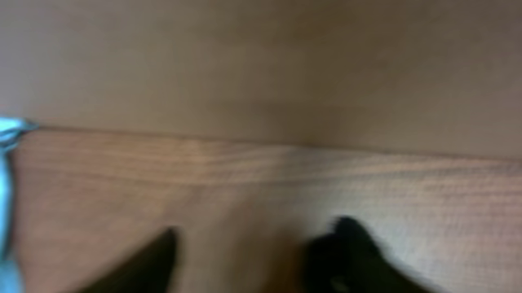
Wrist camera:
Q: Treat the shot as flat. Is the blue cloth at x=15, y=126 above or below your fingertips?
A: above
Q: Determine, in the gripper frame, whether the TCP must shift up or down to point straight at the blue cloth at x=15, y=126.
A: down
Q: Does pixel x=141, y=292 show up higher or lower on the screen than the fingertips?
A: lower
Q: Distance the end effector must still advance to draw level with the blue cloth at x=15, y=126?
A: 7.3 in
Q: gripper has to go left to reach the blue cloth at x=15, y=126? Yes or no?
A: yes
